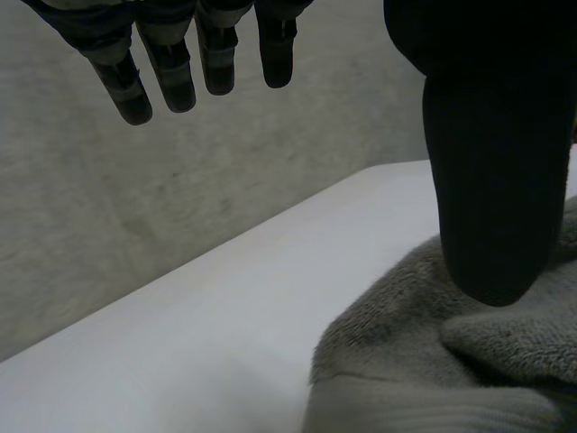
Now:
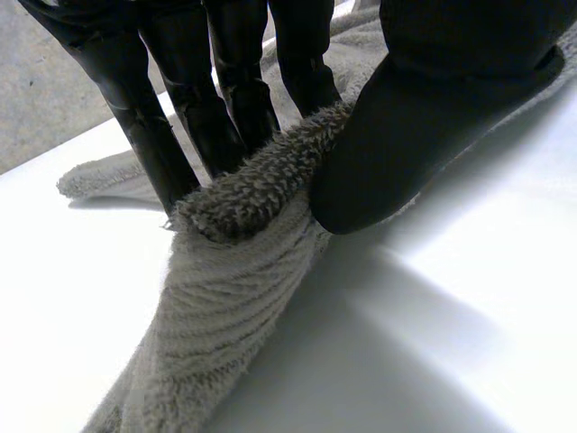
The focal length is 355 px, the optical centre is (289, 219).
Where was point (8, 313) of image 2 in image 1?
out of view
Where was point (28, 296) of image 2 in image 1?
out of view
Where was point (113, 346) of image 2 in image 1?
out of view
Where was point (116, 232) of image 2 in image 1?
out of view
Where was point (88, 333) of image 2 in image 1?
out of view
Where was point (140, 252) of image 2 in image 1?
out of view
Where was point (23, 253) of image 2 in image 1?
out of view
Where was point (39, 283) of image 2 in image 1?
out of view
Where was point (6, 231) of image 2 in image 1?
out of view
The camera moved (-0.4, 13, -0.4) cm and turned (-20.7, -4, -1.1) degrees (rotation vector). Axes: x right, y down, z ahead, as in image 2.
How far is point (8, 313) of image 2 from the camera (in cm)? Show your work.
Match in image 1: out of view, so can't triangulate
Depth: about 31.3 cm
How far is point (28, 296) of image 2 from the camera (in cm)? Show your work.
Match in image 1: out of view, so can't triangulate
Depth: about 32.5 cm
